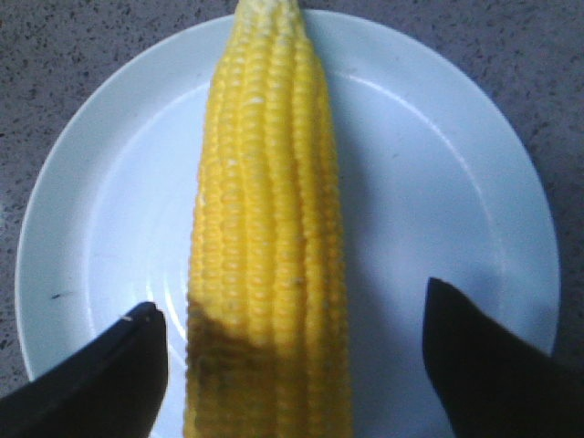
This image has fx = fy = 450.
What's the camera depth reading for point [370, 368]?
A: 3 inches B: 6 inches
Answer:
B
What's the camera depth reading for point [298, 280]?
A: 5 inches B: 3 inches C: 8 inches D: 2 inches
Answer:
A
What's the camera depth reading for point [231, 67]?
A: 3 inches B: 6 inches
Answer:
B
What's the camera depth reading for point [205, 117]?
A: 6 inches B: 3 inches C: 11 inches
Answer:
A
